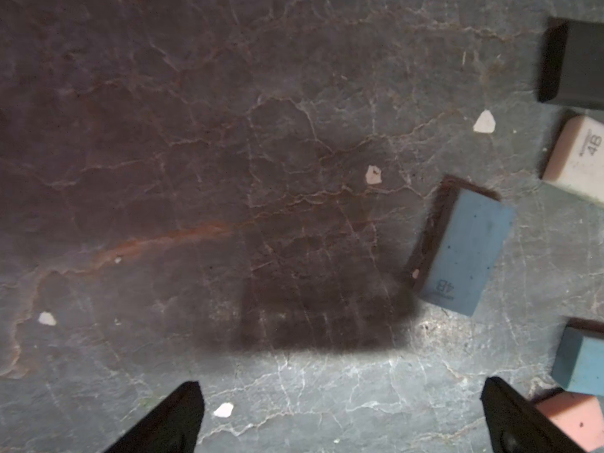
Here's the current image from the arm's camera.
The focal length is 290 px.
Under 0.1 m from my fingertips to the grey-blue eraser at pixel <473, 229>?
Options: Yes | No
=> Yes
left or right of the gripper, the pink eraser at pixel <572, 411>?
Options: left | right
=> right
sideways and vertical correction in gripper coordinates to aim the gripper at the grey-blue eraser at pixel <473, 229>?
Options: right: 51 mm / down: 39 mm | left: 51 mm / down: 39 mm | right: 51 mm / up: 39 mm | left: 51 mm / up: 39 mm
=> right: 51 mm / up: 39 mm
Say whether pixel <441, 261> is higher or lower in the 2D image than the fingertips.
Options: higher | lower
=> higher
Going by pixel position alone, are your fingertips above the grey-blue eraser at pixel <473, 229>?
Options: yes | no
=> no
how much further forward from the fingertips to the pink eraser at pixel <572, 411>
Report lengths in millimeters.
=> 17 mm
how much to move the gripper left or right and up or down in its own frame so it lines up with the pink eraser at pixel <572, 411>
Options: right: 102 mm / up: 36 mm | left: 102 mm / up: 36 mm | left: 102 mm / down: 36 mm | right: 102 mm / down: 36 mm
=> right: 102 mm / down: 36 mm
